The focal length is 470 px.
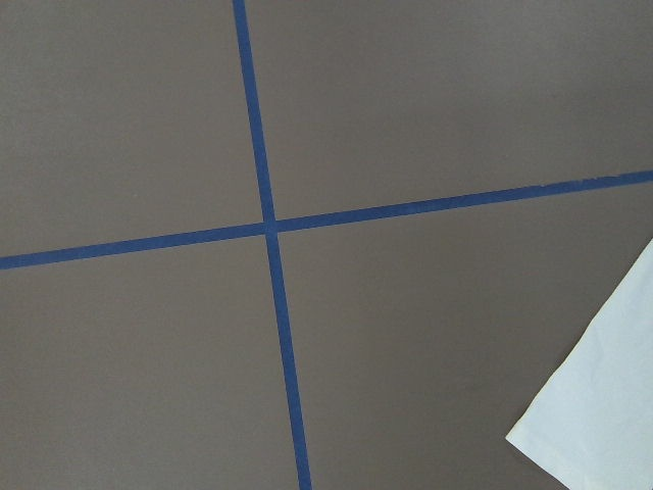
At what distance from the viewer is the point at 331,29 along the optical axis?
0.393 m

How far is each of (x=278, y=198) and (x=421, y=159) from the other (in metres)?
0.122

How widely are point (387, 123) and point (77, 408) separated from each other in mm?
339

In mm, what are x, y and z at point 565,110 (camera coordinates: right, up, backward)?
(199, 114, -396)

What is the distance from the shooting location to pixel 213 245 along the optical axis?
0.384 meters

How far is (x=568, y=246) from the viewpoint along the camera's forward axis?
1.285 feet

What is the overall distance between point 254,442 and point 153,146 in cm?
25.2

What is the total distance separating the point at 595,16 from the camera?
39.9 centimetres

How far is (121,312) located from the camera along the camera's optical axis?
380mm

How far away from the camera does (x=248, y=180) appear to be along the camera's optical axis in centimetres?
38.7

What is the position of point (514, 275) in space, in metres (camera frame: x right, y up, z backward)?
(0.154, -0.022, -0.390)

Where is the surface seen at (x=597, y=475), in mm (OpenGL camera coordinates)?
(221, -186, -386)

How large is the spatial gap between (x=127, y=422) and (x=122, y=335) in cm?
6.9

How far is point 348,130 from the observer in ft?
1.280

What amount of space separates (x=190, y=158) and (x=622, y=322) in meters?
0.380

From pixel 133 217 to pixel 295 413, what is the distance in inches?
8.06

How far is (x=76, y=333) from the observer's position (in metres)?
0.378

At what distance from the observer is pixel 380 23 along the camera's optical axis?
0.394 meters
